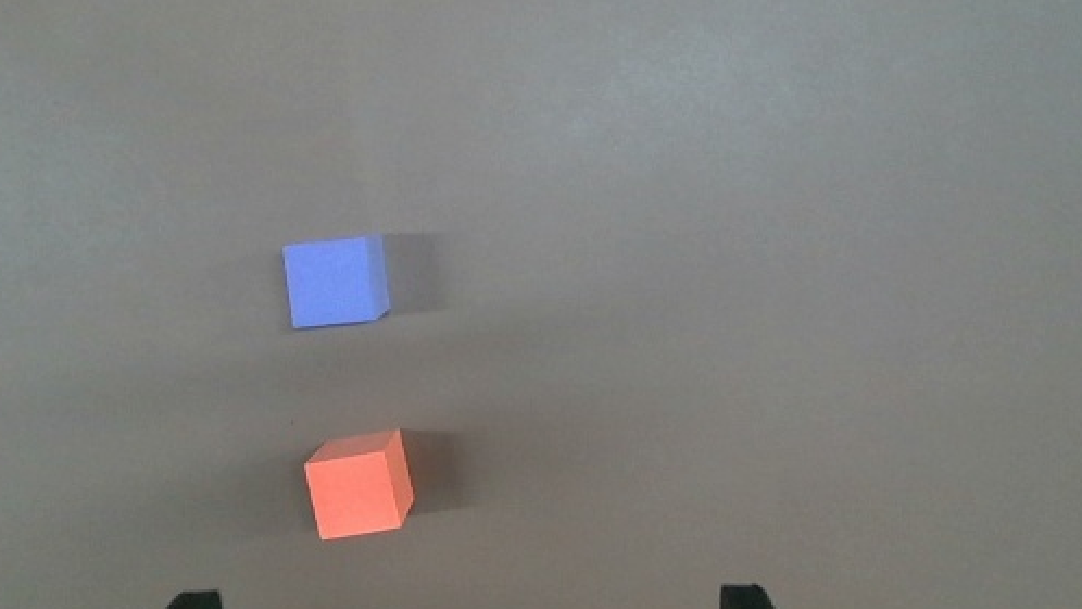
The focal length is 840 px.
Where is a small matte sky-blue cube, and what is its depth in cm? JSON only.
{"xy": [337, 279], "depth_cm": 60.2}
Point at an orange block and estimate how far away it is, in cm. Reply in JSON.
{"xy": [357, 475], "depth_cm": 62.2}
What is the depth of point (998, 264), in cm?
64.4
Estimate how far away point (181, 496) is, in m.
0.698
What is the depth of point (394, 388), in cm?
67.8
